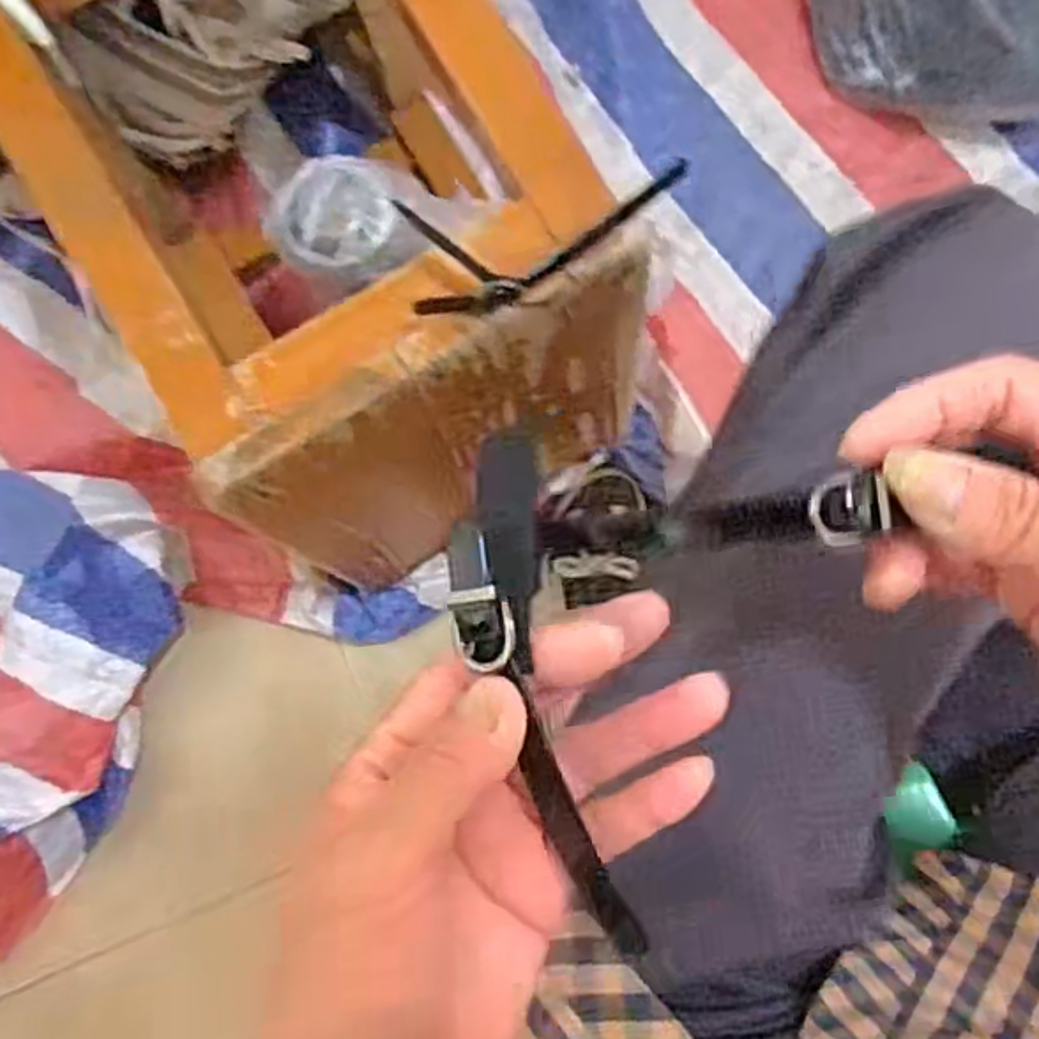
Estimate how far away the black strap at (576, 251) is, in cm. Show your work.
Edge pixels: (393, 206), (687, 163)
Real size ≈ 12.5 cm
Apparent size = √((687 - 393)² + (206 - 163)²) = 297 px
Focal length ≈ 990 px
Depth = focal length × real size / apparent size = 990 × 12.5 / 297 = 41.7 cm
